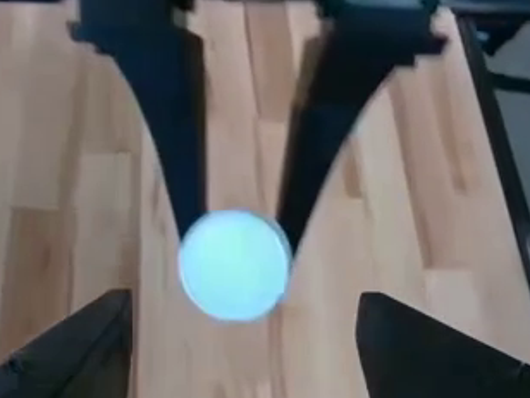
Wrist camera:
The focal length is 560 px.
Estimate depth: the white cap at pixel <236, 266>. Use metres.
0.13

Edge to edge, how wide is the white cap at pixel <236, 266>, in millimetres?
25

